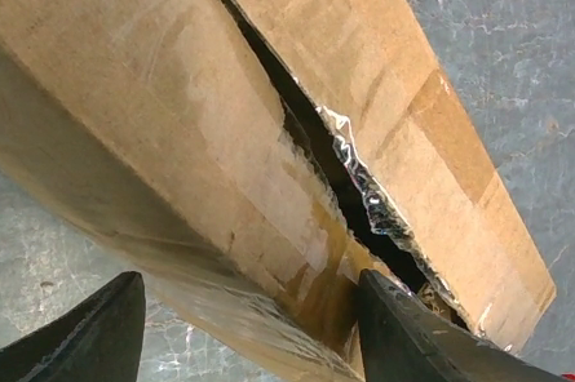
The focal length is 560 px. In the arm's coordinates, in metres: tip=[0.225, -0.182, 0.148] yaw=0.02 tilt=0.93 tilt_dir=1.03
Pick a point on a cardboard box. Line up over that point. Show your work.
Cardboard box: pixel (156, 49)
Spot straight below the gripper: (248, 285)
Error right in the picture ≈ -0.038 m
Error up in the picture ≈ 0.054 m
Picture right, in the arm's axes = (cos(yaw), sin(yaw)) = (cos(0.02), sin(0.02)) = (1.000, 0.020)
Picture up, in the arm's axes = (-sin(yaw), cos(yaw)) = (-0.020, 1.000)
Move = error right * picture right + error up * picture up = -0.038 * (1.000, 0.020) + 0.054 * (-0.020, 1.000) = (-0.039, 0.053) m
Goal = tip + move = (0.225, -0.182) + (-0.039, 0.053) = (0.186, -0.129) m
Length of the move = sqrt((-0.039)^2 + 0.053^2) = 0.066 m
Lined up to begin with (within 0.02 m)? 0.066 >= 0.02, so no
